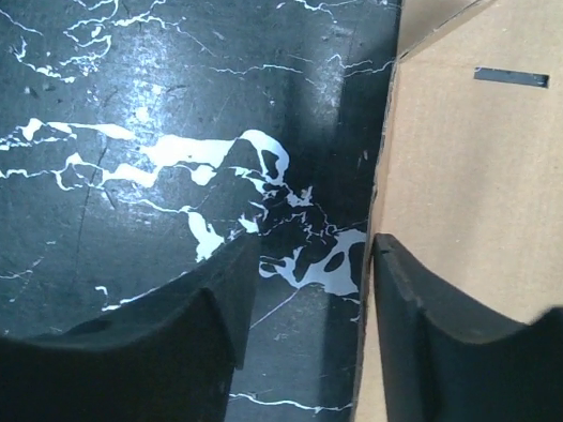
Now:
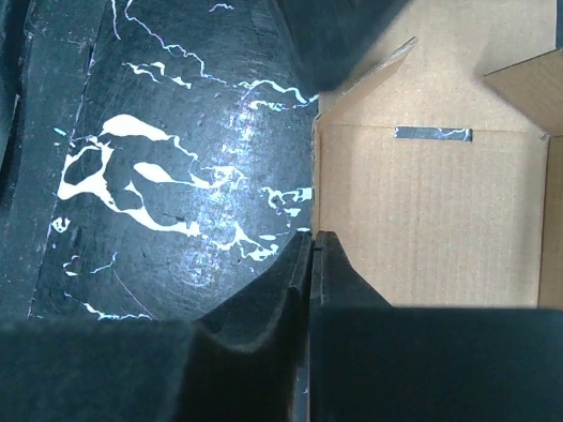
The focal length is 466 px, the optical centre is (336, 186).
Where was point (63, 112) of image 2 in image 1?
out of view
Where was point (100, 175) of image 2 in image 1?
out of view
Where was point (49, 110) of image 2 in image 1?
out of view
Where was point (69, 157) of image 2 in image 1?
out of view
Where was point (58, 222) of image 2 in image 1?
out of view
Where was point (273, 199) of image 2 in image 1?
out of view
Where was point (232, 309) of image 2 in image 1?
on the gripper
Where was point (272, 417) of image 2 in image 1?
on the gripper
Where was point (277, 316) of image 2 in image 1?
on the gripper
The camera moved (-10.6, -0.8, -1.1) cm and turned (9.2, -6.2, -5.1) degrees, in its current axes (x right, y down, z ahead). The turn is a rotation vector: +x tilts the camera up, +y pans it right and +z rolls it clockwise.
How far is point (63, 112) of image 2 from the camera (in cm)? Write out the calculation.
In image 1: out of view, so can't triangulate
Estimated depth: about 18.7 cm
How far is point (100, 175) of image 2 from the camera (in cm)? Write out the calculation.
In image 1: out of view, so can't triangulate
Estimated depth: about 18.2 cm
